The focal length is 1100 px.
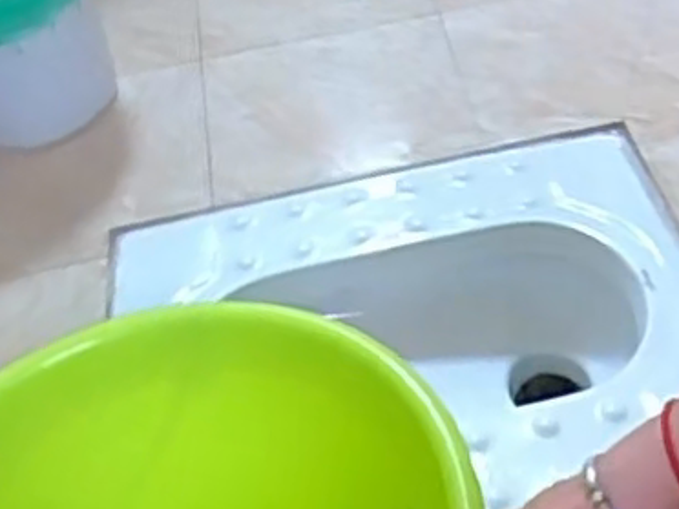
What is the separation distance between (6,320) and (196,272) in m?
0.183

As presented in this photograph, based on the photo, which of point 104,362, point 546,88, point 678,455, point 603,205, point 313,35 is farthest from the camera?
point 313,35

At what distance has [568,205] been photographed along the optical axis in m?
1.094

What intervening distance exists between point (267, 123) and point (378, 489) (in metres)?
0.618

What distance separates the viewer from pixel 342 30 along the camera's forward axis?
1.352 m

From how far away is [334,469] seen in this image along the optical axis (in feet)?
2.283

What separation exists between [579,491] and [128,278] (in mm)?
762

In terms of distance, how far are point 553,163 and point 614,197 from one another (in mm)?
83

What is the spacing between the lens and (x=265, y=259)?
1119 mm

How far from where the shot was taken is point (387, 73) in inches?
50.24

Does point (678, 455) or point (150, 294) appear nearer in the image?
point (678, 455)

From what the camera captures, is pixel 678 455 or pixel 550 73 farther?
pixel 550 73

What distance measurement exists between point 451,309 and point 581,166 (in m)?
0.201

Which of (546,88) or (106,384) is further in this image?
(546,88)

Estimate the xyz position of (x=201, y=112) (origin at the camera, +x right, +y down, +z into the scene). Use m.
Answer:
(-0.157, -0.163, 1.258)

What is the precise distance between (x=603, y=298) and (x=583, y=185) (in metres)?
0.119

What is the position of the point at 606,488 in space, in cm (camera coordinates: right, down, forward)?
(10.0, 8.7, 41.6)

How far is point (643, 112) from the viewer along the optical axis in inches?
45.62

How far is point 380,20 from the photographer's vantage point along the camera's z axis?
134.3cm

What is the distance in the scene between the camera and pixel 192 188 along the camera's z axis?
1.182 meters

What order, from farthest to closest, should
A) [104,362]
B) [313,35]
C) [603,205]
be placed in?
[313,35], [603,205], [104,362]

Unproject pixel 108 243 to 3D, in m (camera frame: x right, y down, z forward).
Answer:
(-0.233, -0.013, 1.142)

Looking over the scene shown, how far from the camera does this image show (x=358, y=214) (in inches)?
44.56
